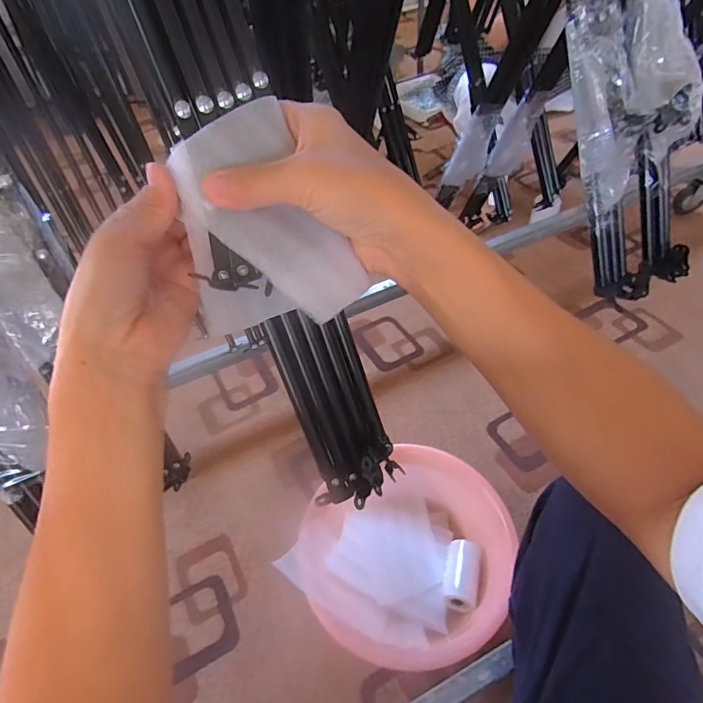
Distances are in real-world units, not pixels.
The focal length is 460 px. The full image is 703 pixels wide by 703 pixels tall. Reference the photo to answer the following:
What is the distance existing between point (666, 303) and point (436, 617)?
3.340ft

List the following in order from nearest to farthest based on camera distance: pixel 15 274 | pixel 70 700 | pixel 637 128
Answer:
pixel 70 700 → pixel 15 274 → pixel 637 128

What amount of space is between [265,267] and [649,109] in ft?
1.181

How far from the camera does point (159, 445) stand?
0.783 ft

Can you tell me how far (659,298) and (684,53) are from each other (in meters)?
1.028

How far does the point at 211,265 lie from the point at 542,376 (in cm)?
18.1

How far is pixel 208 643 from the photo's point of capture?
0.829 m

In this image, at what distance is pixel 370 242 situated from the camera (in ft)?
0.736

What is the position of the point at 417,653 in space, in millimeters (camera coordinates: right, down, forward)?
(102, 466, 713)

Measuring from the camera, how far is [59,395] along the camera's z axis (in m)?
0.214

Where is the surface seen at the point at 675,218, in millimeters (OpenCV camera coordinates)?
(1157, -476, 1648)

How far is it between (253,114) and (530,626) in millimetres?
539

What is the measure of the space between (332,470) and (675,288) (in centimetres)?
135.6

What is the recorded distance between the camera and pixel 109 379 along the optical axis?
0.219 meters

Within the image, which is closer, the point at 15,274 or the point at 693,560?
the point at 693,560

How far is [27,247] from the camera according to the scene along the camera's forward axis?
0.946 ft

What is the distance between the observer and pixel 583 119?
37.9cm

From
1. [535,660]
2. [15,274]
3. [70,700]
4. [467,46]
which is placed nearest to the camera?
[70,700]

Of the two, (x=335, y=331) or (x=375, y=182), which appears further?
(x=335, y=331)

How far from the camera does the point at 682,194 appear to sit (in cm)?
158.1

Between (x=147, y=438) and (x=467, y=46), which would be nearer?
(x=147, y=438)

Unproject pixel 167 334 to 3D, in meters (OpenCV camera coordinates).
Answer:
(-0.094, -0.009, 0.237)

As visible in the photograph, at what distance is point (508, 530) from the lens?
31.87 inches
